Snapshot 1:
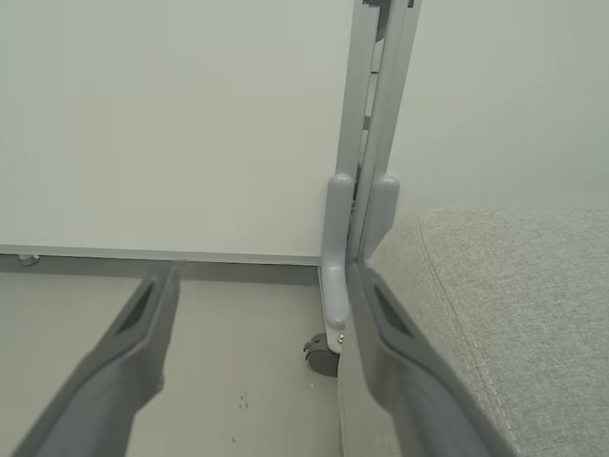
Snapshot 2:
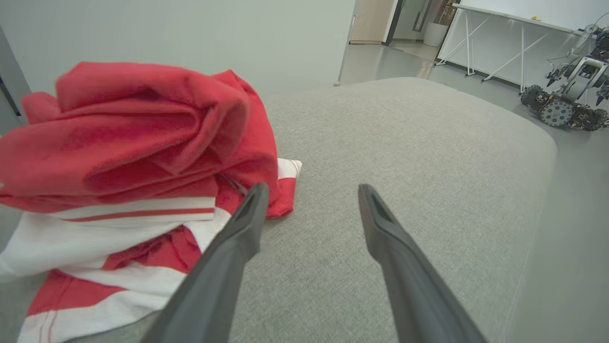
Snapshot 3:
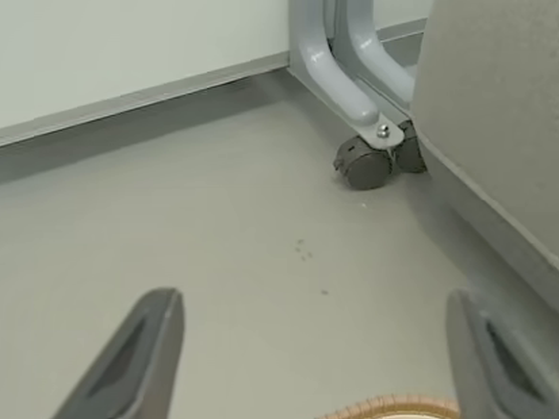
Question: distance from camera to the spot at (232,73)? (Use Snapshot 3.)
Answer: 0.802 metres

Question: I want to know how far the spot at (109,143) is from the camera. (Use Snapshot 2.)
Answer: 0.120 metres

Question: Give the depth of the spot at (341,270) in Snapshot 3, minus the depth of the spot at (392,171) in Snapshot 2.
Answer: 0.345 metres

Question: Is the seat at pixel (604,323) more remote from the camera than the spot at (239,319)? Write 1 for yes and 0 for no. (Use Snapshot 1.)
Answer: 0

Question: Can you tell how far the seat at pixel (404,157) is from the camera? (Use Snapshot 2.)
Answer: 0.341 metres

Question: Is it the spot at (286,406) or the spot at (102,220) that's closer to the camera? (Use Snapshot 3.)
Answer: the spot at (286,406)

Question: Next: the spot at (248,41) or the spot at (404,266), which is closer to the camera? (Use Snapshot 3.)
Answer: the spot at (404,266)

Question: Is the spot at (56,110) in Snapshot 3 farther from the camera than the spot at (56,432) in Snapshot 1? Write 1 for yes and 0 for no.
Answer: 1

